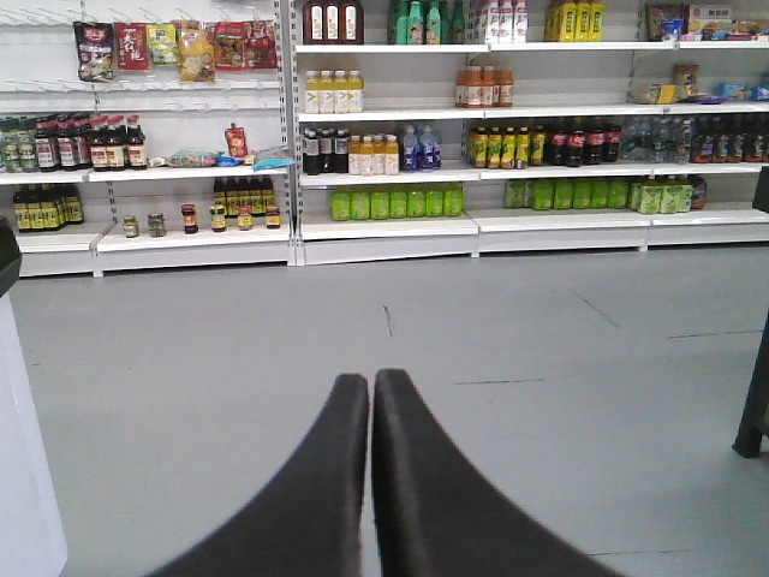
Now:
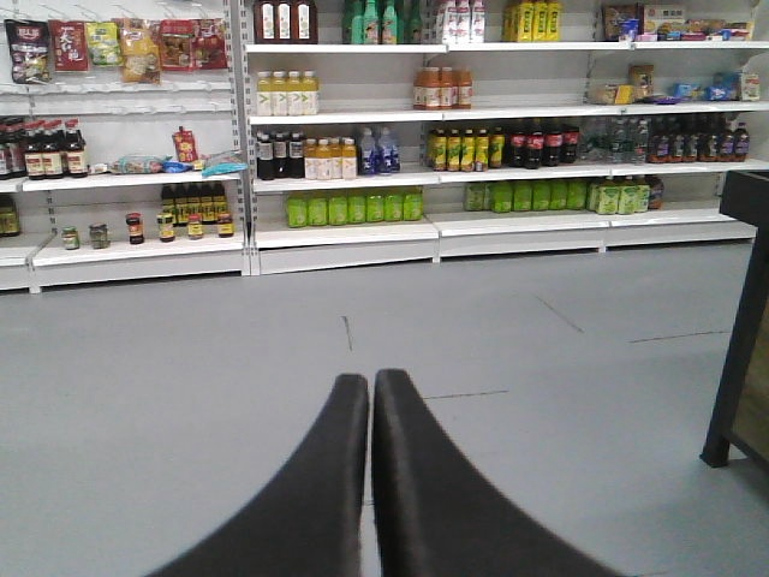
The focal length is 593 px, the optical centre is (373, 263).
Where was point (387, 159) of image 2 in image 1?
[429, 156]
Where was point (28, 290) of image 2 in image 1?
[91, 274]
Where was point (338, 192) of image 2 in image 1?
[380, 188]
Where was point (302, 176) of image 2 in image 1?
[346, 171]
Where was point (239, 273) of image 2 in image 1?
[285, 263]
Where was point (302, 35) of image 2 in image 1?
[349, 36]
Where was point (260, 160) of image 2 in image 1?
[306, 155]
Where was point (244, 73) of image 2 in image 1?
[293, 73]
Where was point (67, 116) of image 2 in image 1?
[129, 112]
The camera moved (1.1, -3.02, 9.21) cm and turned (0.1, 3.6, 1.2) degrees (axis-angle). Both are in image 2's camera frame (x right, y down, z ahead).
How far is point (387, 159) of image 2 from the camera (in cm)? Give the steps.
Match in image 1: (429, 156)
Lens distortion: small
Corrected for the turn = (429, 156) rotated by (-0.1, -3.6, -1.2) degrees = (389, 157)
Parallax in x = 389 - 387 = 2 px, too small to triangulate
Estimated depth ~ 277.6 cm
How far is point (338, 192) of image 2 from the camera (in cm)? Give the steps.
Match in image 1: (380, 188)
Lens distortion: small
Corrected for the turn = (380, 188) rotated by (-0.1, -3.6, -1.2) degrees = (341, 189)
Parallax in x = 341 - 338 = 3 px, too small to triangulate
Estimated depth ~ 285.8 cm
